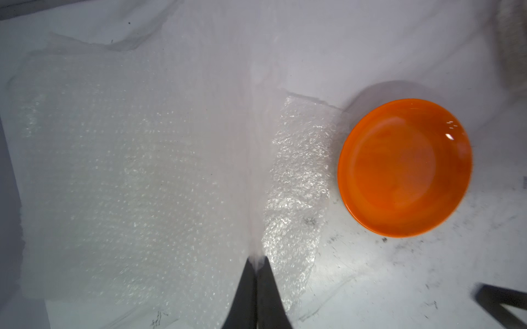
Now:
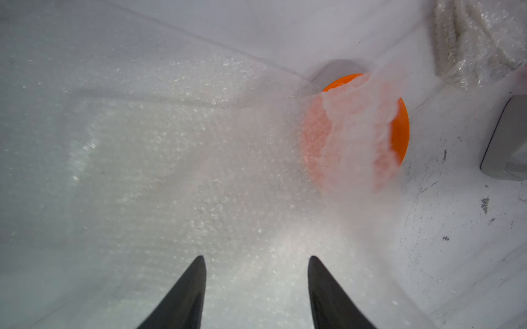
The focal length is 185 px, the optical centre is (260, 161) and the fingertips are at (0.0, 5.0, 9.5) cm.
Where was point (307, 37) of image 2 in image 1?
[340, 66]
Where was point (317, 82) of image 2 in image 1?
[351, 110]
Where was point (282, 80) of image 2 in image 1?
[311, 113]
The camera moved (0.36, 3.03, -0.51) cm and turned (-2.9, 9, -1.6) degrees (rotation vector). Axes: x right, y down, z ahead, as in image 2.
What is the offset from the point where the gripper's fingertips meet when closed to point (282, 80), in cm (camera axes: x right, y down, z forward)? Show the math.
Same point in image 1: (311, 113)
Lens distortion: small, but non-square pixels can throw off triangulation
Depth by eye ≈ 24.3 cm
Right of the camera ≈ 2.8 cm
Down from the camera ≈ -10.1 cm
From the fingertips = (right, down, depth) - fingertips = (2.8, -10.1, 24.3) - (0.0, 5.0, 9.5) = (2.8, -15.1, 14.8) cm
If I closed now, would that point be between the fingertips? no
